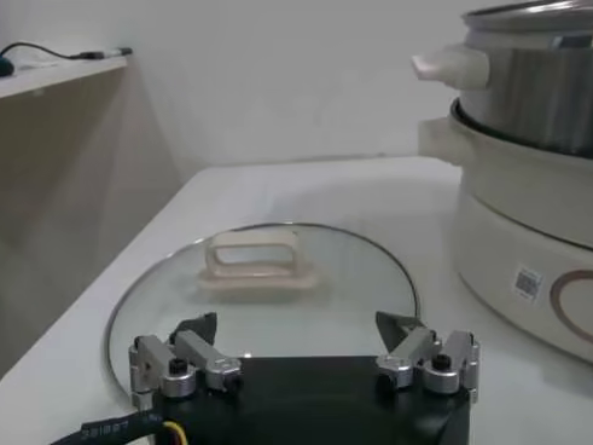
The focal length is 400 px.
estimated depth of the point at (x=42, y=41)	66.5 cm
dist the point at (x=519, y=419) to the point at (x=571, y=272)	9.6 cm
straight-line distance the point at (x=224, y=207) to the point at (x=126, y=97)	30.6 cm
